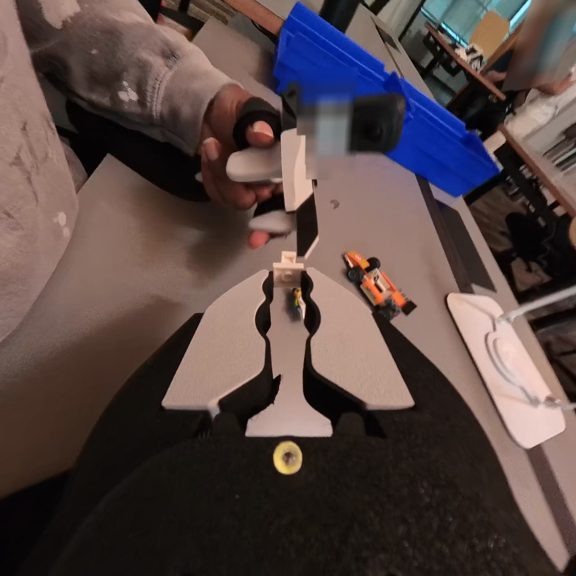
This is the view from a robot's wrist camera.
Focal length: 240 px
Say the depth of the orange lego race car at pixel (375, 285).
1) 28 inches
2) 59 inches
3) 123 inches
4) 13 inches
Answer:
4)
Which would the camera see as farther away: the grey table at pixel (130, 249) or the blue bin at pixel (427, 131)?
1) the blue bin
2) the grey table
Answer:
1)
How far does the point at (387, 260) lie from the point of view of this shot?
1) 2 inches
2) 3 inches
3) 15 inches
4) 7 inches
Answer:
3)
